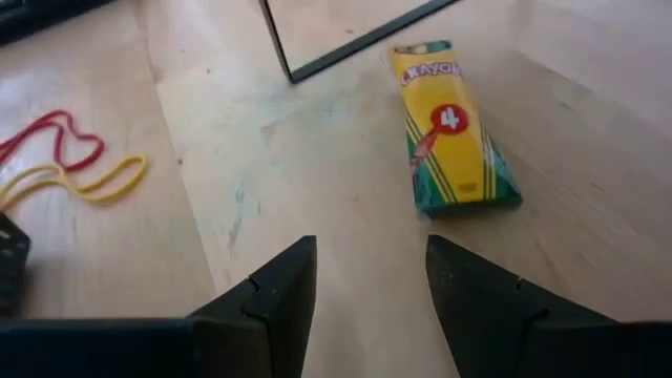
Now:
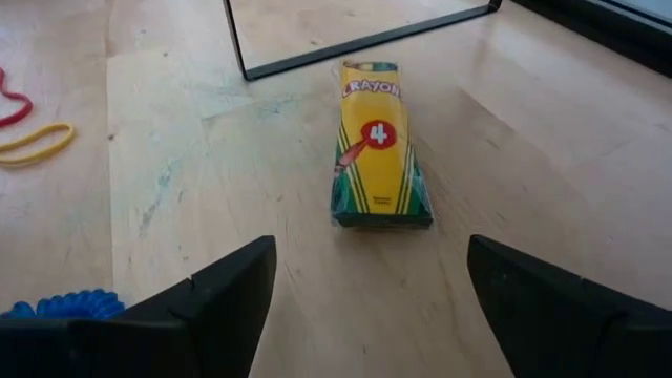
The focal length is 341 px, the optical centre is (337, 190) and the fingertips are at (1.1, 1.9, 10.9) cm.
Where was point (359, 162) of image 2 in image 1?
[436, 151]
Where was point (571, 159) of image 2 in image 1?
[656, 109]
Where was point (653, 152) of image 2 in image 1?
out of view
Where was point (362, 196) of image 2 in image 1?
[446, 186]
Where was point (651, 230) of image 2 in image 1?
out of view
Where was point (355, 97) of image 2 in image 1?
[416, 84]
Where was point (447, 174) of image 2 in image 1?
[524, 148]
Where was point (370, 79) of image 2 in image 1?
[427, 62]
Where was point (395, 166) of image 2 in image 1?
[473, 150]
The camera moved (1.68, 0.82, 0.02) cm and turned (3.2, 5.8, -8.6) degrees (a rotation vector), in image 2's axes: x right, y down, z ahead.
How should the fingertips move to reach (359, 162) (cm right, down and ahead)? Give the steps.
Same point in image 1: (436, 151)
Lens distortion: small
Corrected for the turn = (436, 151) rotated by (-3.2, -5.8, 8.6) degrees = (402, 183)
Parallax in x = 402 - 359 = 43 px
Pixels from centre = 402 - 337 = 65 px
Depth = (focal length * move right - pixels from centre * move ahead) / parallax = (341 * 1.68 - 65 * 0.02) / 43 = (572.88 - 1.3) / 43 = 571.58 / 43 = 13.3 cm
Right of the camera = (x - centre x) * depth / focal length = (359 - 337) * 13.3 / 341 = 0.9 cm
Down from the camera = (y - centre y) * depth / focal length = (162 - 190) * 13.3 / 341 = -1.1 cm
From the fingertips = (right, down, depth) - fingertips = (0.9, -1.1, 13.3) - (1.1, 1.9, 10.9) = (-0.2, -3.0, 2.4) cm
Between the fingers? no
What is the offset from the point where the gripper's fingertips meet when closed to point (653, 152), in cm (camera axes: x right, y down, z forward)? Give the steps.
Same point in image 1: out of view, so can't triangulate
Depth ≈ 15.8 cm
Right of the camera ≈ 14.8 cm
Down from the camera ≈ -1.8 cm
From the fingertips = (right, down, depth) - fingertips = (14.8, -1.8, 15.8) - (1.1, 1.9, 10.9) = (13.7, -3.7, 4.9) cm
Between the fingers? no
